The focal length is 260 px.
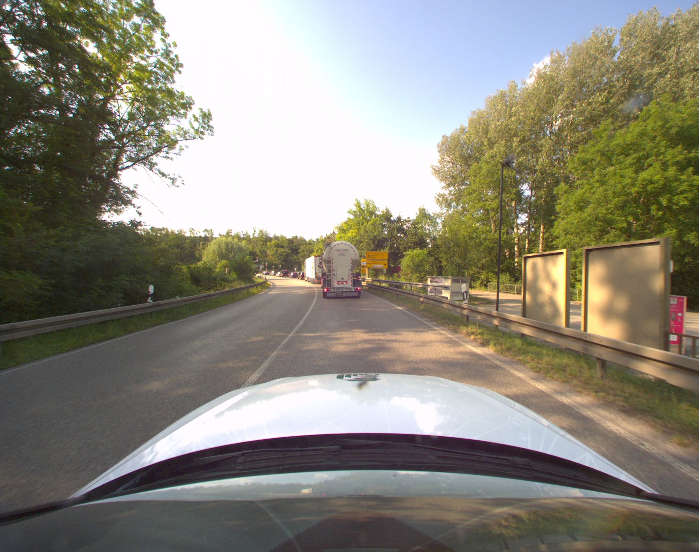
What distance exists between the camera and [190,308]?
38.0 ft

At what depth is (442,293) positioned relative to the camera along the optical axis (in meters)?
20.0

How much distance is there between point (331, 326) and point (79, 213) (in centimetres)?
1290

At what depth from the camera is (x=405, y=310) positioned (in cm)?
1114

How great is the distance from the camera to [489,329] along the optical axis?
7000 millimetres

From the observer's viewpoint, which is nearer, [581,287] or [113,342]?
[581,287]

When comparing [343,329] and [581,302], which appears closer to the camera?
[581,302]

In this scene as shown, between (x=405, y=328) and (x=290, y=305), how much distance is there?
7.60 meters

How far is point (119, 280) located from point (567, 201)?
29.6 meters

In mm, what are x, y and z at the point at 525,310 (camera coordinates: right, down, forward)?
(4307, 889, 6590)

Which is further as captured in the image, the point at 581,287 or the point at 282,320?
the point at 282,320

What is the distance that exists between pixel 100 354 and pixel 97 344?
130 centimetres

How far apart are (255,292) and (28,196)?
1448 centimetres

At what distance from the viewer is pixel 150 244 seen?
18.5 m

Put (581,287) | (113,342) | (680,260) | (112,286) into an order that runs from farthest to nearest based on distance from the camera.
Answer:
(680,260), (112,286), (113,342), (581,287)

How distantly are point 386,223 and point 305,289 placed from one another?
75.1 feet

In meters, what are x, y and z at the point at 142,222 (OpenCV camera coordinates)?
(-15.63, -3.81, 19.31)

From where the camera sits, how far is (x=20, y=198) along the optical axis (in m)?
8.71

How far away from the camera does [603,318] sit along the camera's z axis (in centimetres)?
472

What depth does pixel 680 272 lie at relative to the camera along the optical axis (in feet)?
67.9

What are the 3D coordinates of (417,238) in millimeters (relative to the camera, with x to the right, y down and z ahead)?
(9341, -5303, 38877)

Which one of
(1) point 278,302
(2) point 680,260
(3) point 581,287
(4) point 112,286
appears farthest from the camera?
(2) point 680,260

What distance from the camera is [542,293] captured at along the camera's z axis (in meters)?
6.08
